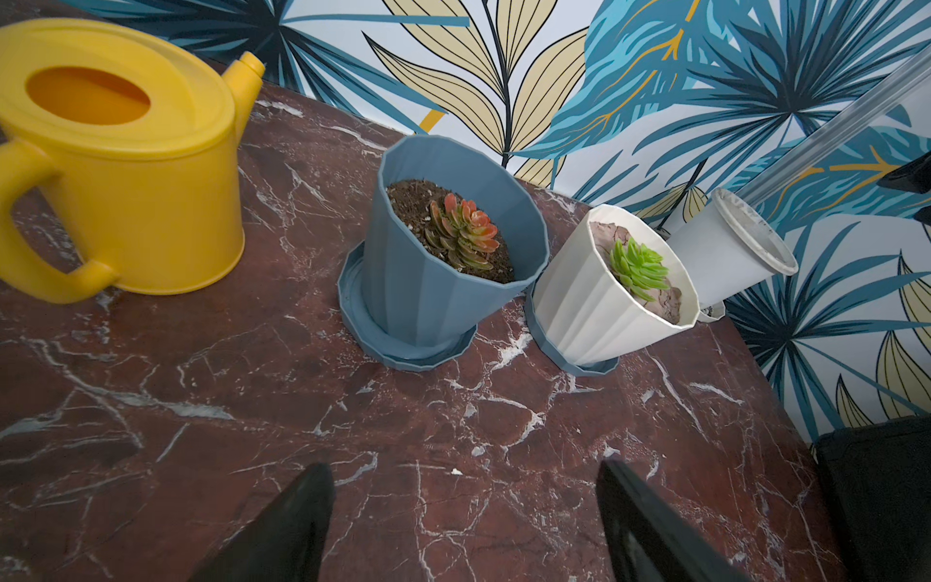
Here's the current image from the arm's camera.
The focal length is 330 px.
**Question:** So is the yellow watering can left of the fingers, or right of them? Reply in plain English.
**Answer:** left

**Question:** Move the jaws to point at the succulent @ <460, 231>: how far each way? Reply in plain English.
**Answer:** Just 0.3 cm left and 1.4 cm up.

**Question:** would 10 cm of forward travel leave the gripper short of the succulent @ <460, 231>
Yes or no?
**Answer:** yes

**Question:** The yellow watering can: how far in front of the fingers, along the direction the hand points? Reply in plain English.
**Answer:** Close to 10.5 cm.

